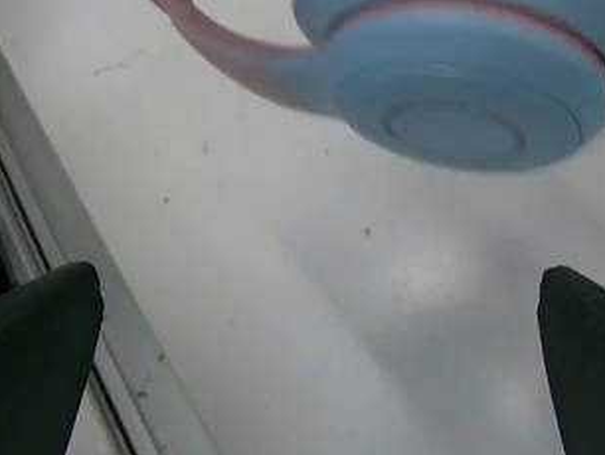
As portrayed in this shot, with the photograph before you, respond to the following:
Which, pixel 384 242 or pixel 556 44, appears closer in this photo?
pixel 556 44

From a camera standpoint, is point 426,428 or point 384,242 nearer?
point 426,428

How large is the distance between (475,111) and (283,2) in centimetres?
37.8

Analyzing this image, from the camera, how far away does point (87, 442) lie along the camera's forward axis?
1.340 feet

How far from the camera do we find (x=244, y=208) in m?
0.448

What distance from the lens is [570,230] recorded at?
1.188 ft

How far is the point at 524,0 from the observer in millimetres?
149

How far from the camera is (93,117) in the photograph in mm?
540

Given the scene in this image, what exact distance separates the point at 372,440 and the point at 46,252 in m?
0.257

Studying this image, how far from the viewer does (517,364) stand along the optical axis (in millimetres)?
343

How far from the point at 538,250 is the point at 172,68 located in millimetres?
288

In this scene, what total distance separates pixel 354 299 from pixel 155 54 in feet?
0.846

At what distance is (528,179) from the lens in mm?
384

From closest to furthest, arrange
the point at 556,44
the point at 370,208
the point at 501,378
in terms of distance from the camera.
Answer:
the point at 556,44, the point at 501,378, the point at 370,208

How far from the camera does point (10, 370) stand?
0.374ft

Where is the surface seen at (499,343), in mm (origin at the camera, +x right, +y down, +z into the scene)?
(89, 52, 351)

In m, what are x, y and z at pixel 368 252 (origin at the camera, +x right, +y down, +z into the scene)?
(0.035, 0.012, 0.401)

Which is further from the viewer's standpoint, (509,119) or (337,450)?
(337,450)

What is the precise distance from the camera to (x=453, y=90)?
0.533 ft

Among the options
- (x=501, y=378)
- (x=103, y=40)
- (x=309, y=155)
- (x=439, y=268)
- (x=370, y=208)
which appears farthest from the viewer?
(x=103, y=40)

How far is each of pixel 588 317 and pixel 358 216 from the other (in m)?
0.298

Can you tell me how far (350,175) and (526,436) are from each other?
0.556ft

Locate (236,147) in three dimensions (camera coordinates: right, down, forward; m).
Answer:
(-0.040, -0.049, 0.473)
